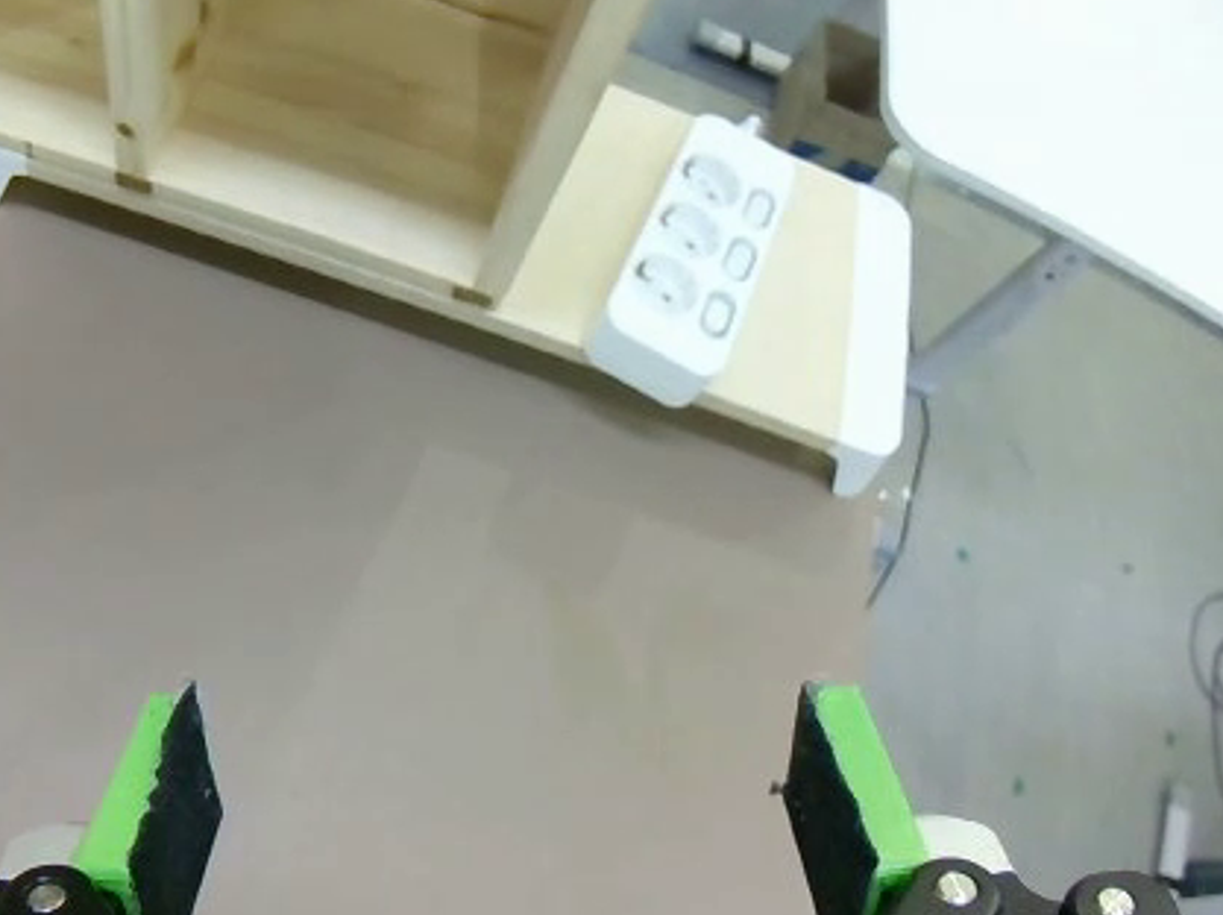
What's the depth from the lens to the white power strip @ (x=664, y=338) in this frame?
roughly 53.0 cm
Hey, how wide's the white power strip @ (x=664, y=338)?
roughly 6.9 cm
